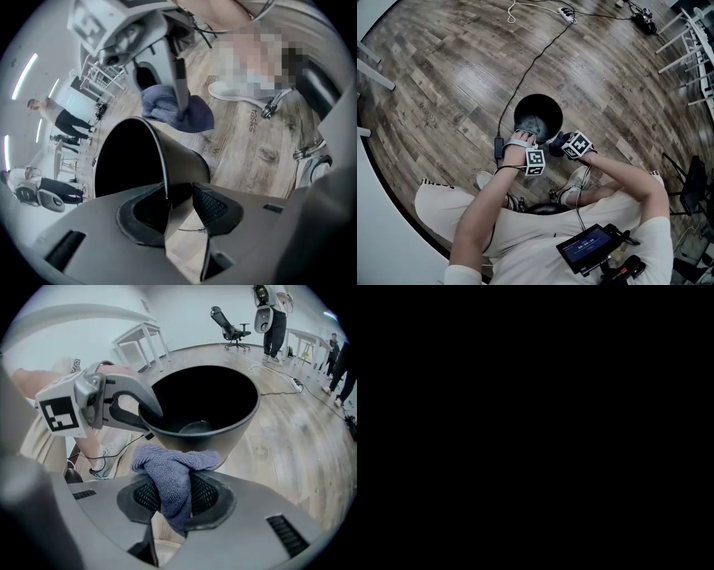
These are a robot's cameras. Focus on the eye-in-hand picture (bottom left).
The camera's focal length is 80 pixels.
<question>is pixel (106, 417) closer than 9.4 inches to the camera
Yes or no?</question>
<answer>yes</answer>
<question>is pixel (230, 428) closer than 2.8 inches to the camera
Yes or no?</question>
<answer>no</answer>
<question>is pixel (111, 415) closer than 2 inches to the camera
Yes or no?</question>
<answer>no</answer>
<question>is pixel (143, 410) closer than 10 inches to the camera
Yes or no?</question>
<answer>yes</answer>
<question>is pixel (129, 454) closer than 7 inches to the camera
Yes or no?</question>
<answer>no</answer>
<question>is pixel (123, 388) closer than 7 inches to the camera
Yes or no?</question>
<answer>yes</answer>
